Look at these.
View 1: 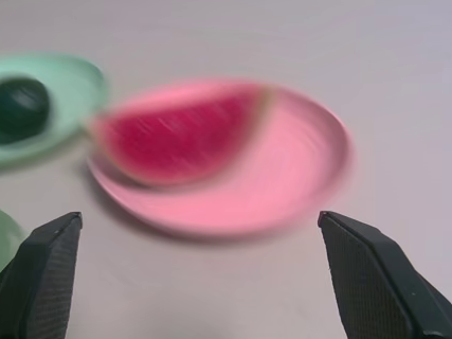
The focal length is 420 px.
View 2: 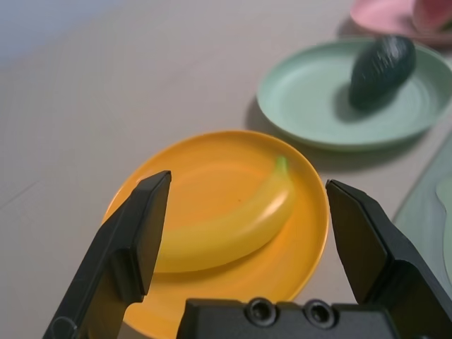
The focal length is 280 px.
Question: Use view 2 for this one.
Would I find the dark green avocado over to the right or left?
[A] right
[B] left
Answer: A

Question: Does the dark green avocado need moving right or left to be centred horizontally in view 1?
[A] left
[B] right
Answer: B

